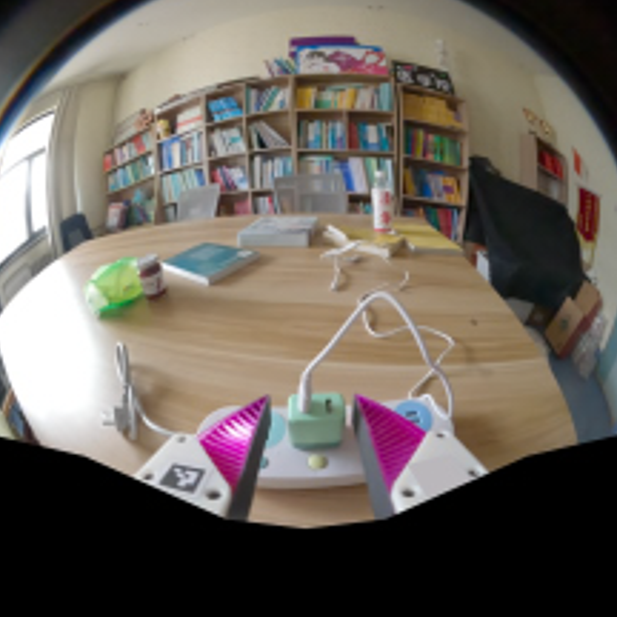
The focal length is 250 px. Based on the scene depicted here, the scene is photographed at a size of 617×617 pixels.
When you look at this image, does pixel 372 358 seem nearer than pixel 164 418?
No

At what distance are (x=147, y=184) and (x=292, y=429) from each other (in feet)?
10.213

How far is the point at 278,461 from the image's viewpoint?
0.574 ft

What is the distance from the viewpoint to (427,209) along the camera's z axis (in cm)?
186.6

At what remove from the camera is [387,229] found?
73.6 centimetres

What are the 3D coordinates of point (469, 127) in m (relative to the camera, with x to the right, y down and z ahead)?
(1.504, -1.659, 1.424)

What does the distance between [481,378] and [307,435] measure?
255 mm

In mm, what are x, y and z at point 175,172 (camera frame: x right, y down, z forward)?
(-1365, -1386, 2016)

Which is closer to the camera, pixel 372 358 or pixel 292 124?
pixel 372 358

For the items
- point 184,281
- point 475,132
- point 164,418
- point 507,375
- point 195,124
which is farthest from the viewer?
point 195,124

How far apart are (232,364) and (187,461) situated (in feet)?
0.833

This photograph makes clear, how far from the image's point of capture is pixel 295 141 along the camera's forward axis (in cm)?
169.4

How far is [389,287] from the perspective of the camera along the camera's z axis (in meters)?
0.490

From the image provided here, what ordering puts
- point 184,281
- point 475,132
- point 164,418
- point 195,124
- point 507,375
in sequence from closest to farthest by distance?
1. point 164,418
2. point 507,375
3. point 184,281
4. point 475,132
5. point 195,124

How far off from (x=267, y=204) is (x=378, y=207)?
1.649 meters

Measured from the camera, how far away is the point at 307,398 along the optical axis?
165 mm

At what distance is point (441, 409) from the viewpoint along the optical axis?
20.8 cm

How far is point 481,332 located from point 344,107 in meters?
2.055

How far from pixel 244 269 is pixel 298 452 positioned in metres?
0.485

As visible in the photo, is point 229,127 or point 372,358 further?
point 229,127

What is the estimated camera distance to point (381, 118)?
1559mm

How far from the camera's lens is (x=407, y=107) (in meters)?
1.402

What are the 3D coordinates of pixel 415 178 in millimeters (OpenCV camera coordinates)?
(908, -1089, 1760)
